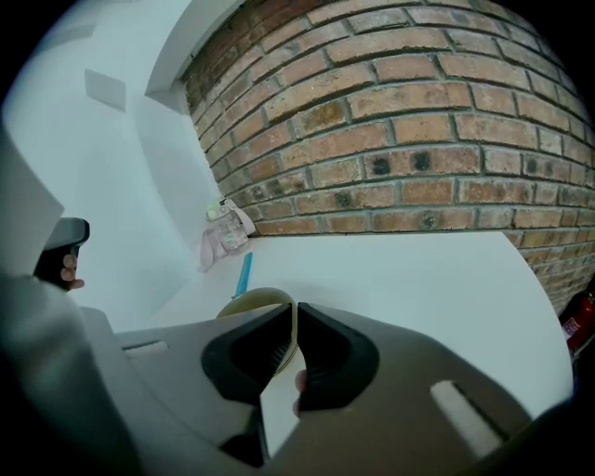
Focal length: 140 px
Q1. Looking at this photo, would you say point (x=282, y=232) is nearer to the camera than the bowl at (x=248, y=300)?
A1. No

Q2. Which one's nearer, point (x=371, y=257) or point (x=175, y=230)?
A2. point (x=371, y=257)

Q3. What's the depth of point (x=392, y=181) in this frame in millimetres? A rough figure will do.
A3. 231

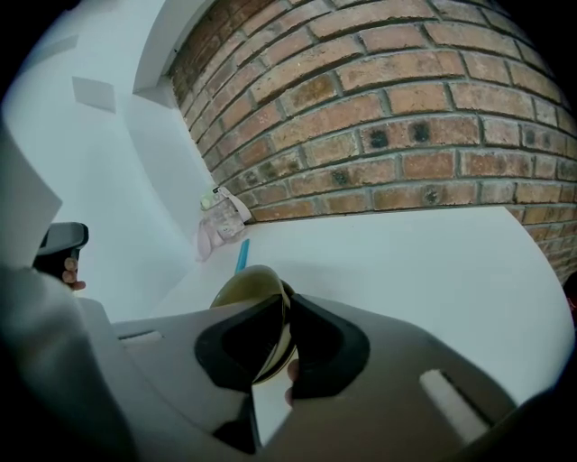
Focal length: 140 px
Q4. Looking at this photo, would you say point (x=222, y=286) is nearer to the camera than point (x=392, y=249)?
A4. No

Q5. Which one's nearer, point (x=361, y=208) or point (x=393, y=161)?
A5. point (x=393, y=161)

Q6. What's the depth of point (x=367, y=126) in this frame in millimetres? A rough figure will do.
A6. 185

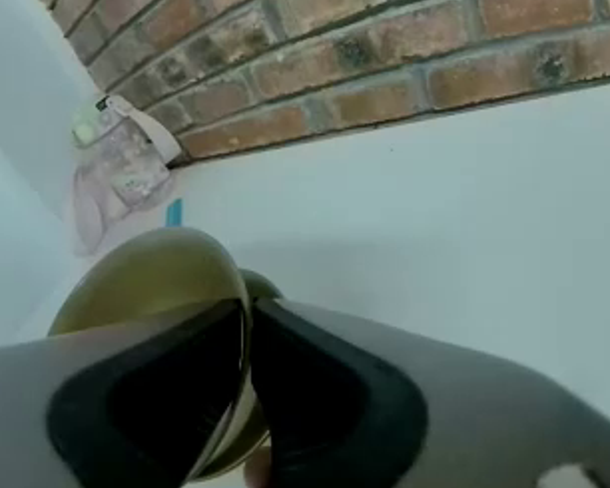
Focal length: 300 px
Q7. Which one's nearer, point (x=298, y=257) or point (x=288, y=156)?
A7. point (x=298, y=257)

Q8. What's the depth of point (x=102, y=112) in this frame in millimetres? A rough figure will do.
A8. 309

